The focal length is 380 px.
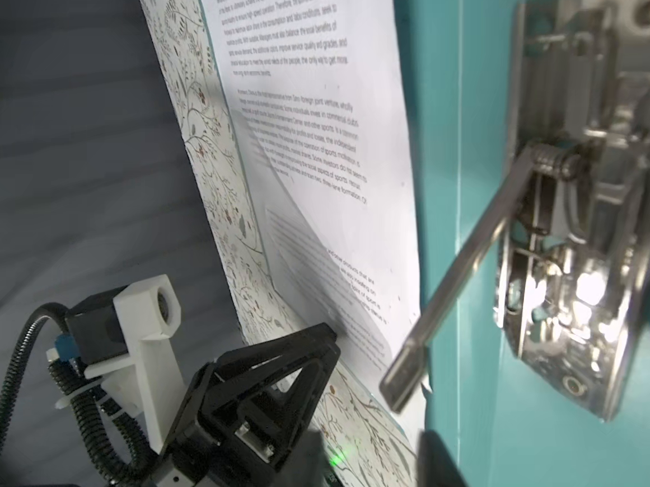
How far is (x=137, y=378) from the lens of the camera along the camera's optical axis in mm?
224

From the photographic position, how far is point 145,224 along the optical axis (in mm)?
572

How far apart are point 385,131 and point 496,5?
58 millimetres

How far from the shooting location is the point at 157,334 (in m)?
0.223

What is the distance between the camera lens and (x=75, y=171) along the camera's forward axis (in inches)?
20.24

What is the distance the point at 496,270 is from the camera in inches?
4.32

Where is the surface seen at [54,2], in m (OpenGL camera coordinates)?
(-0.294, 0.251, -0.456)

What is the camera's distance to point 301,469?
0.269ft

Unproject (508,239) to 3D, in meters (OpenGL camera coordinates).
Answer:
(0.052, 0.001, -0.101)

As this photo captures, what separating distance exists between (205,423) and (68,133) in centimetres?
42.7

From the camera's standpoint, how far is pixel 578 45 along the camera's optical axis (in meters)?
0.072

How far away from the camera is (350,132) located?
0.159m

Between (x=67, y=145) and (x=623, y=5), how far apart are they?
57.4 centimetres

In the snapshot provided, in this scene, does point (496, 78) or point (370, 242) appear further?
point (370, 242)

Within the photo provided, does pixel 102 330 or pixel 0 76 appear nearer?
pixel 102 330

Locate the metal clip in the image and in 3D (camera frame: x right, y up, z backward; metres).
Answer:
[604, 188], at (0.061, 0.011, -0.075)

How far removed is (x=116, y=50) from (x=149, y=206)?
0.616 ft

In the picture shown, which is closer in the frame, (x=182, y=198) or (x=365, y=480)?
(x=365, y=480)
